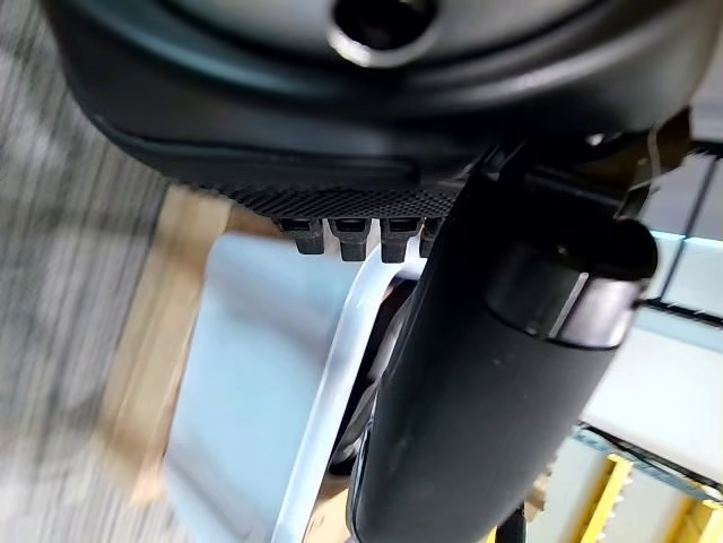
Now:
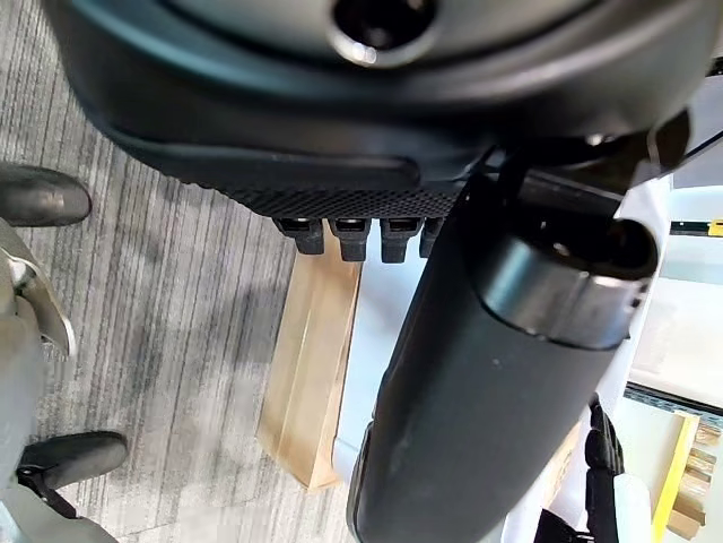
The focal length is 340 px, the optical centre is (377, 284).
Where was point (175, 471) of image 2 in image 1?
out of view
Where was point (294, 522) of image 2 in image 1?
[138, 521]
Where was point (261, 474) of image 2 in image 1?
[96, 477]
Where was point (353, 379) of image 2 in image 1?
[188, 392]
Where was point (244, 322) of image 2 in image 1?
[73, 323]
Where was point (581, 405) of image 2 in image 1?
on the gripper
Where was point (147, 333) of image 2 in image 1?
out of view
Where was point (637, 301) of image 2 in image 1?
on the gripper
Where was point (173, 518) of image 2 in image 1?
out of view
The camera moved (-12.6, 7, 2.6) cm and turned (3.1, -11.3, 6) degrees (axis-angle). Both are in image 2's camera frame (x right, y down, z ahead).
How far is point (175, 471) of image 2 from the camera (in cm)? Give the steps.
In image 1: out of view, so can't triangulate
Depth by eye ≈ 57.2 cm
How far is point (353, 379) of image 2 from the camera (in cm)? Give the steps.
In image 1: (188, 392)
Lens distortion: small
Without the rotation = (188, 392) rotated by (-3.1, 11.3, -6) degrees = (277, 418)
Shift in x = 277 - 353 = -76 px
Pixels from centre = 277 - 377 = -100 px
Depth = (focal length × move right - pixels from centre × move ahead) / shift = (340 × (-12.6) - (-100) × 2.6) / (-76) = (-4284 - (-260)) / (-76) = -4024 / (-76) = 52.9 cm
